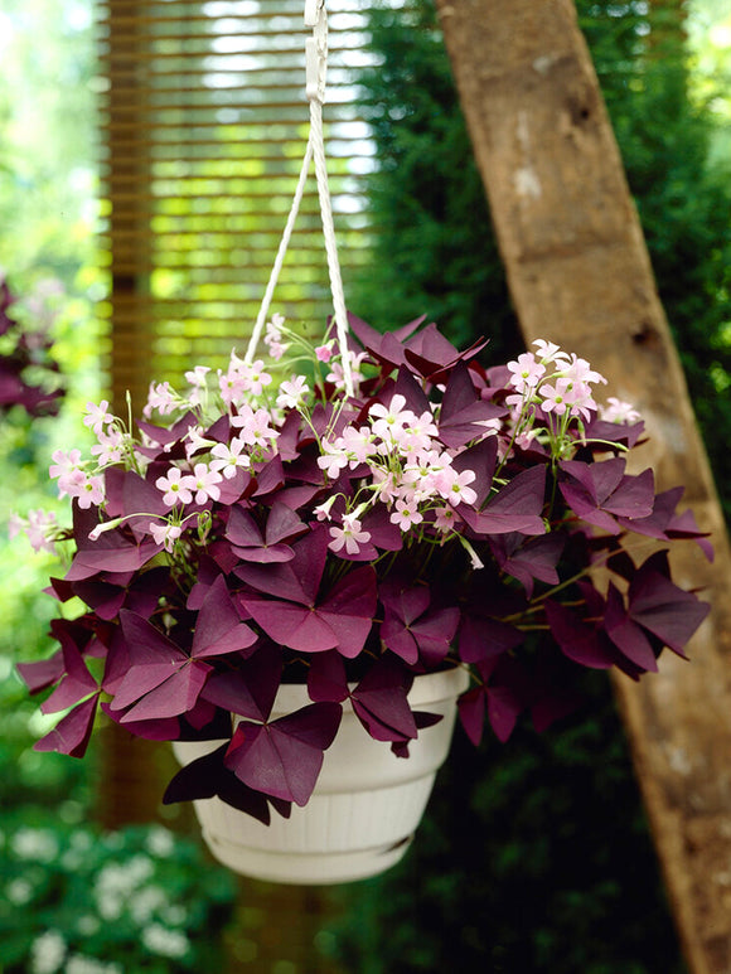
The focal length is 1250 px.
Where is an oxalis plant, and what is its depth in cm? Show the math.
Pixel: (357, 552)
Edges: (19, 668), (679, 492)
Size in pixels = sqrt((679 - 19)^2 + (668 - 492)^2) = 683 px
Actual size: about 47.6 cm
Depth = focal length * actual size / size in pixels = 1250 * 47.6 / 683 = 87.1 cm
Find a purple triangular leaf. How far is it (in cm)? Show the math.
Pixel: (285, 751)
Edges: (238, 778), (342, 712)
Size in pixels = sqrt((342 - 238)^2 + (778 - 712)^2) = 123 px
Actual size: about 7.8 cm
Depth = focal length * actual size / size in pixels = 1250 * 7.8 / 123 = 79.3 cm
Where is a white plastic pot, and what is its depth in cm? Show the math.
Pixel: (342, 799)
Edges: (226, 865), (465, 688)
Size in pixels = sqrt((465 - 226)^2 + (865 - 688)^2) = 297 px
Actual size: about 22.3 cm
Depth = focal length * actual size / size in pixels = 1250 * 22.3 / 297 = 93.9 cm
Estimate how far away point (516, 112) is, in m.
1.24
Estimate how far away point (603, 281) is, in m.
1.23
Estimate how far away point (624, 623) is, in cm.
91.3
